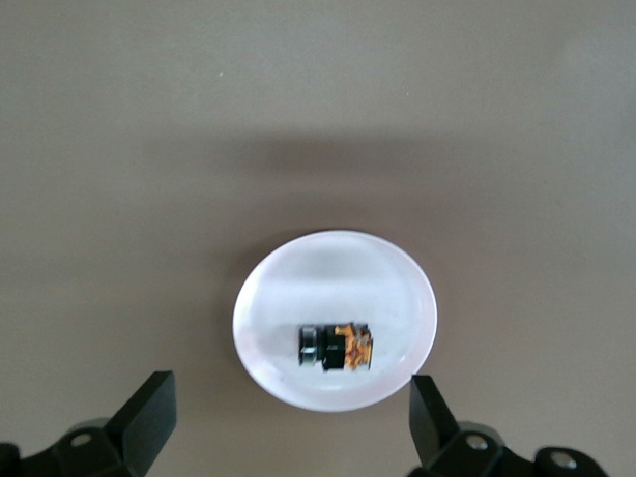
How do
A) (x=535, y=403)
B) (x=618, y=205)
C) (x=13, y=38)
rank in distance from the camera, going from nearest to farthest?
(x=13, y=38)
(x=618, y=205)
(x=535, y=403)

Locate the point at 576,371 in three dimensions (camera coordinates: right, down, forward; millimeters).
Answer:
(268, 139, 409)

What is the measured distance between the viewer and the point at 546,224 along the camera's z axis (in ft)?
1.176

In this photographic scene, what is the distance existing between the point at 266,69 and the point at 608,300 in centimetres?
38.4

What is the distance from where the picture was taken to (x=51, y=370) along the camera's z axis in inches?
15.07

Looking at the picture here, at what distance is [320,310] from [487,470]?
28.5cm

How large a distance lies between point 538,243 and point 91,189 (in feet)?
1.293

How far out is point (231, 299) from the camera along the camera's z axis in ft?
1.212

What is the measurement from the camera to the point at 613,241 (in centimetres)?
36.6

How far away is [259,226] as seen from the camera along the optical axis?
0.349 meters

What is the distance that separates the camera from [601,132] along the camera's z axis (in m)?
0.335

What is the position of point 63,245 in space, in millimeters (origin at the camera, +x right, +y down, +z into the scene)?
(-220, 6, 346)

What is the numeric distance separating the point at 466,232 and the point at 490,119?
0.322ft

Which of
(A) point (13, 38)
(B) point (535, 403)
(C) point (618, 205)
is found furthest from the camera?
(B) point (535, 403)

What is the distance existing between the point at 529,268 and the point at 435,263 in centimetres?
9.1

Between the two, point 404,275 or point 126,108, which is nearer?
point 126,108

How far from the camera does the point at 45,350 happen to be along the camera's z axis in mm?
375

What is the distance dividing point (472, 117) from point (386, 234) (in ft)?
0.395

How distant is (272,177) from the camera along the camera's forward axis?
1.104 ft

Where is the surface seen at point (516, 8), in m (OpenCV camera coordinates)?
(0.152, -0.177, 0.303)

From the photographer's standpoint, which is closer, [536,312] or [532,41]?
[532,41]

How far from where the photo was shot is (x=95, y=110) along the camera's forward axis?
0.314 meters

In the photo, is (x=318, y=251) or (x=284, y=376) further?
(x=284, y=376)
